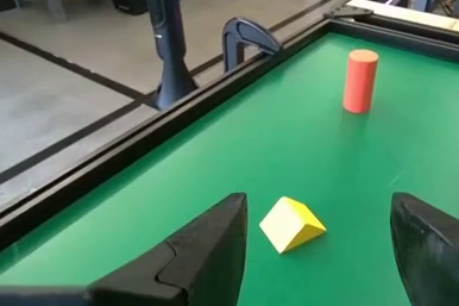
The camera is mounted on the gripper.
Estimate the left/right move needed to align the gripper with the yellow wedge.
0.6 centimetres to the left, approximately.
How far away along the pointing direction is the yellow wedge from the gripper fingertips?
About 13.6 centimetres along the axis.
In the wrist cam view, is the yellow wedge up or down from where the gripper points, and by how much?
The yellow wedge is 8.7 centimetres down.
